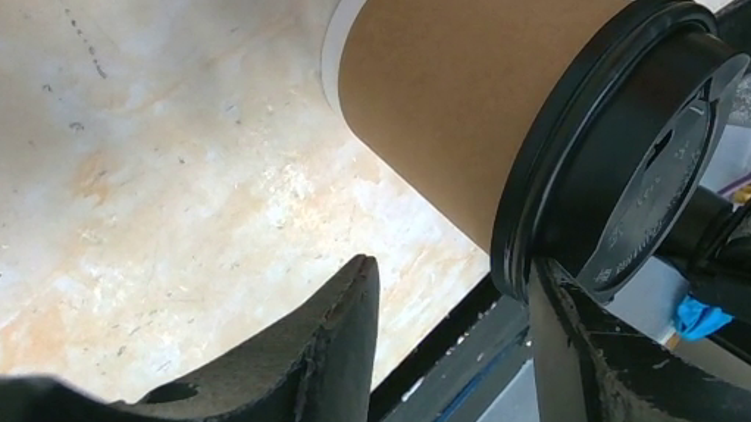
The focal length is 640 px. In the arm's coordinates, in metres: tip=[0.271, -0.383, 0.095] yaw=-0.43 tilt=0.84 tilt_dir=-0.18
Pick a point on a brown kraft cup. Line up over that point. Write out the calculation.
Brown kraft cup: pixel (450, 83)
Spot straight below the gripper: (257, 136)
Error right in the image ≈ 0.024 m
Error up in the image ≈ 0.031 m
Image right, in the arm's axes = (cos(yaw), sin(yaw)) = (cos(-0.43), sin(-0.43)) = (0.909, -0.417)
Image up, in the arm's axes = (-sin(yaw), cos(yaw)) = (0.417, 0.909)
Move = error right × image right + error up × image up = 0.024 × (0.909, -0.417) + 0.031 × (0.417, 0.909) = (0.035, 0.018) m
Goal = tip + move = (0.271, -0.383) + (0.035, 0.018) = (0.306, -0.365) m
Length of the move = √(0.035² + 0.018²) = 0.039 m
Lined up to begin with (within 0.02 m)? 0.039 ≥ 0.02, so no
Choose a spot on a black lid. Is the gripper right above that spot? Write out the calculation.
Black lid: pixel (648, 163)
Spot straight below the gripper: (257, 136)
Error right in the image ≈ 0.036 m
Error up in the image ≈ 0.024 m, after correcting for the viewing angle (in raw pixels, the point is below the landing spot)
Image right, in the arm's axes = (cos(yaw), sin(yaw)) = (cos(-0.43), sin(-0.43)) = (0.909, -0.417)
Image up, in the arm's axes = (-sin(yaw), cos(yaw)) = (0.417, 0.909)
Move = error right × image right + error up × image up = 0.036 × (0.909, -0.417) + 0.024 × (0.417, 0.909) = (0.043, 0.007) m
Goal = tip + move = (0.271, -0.383) + (0.043, 0.007) = (0.314, -0.376) m
Length of the move = √(0.043² + 0.007²) = 0.044 m
Lined up (within 0.02 m)? 0.044 ≥ 0.02, so no
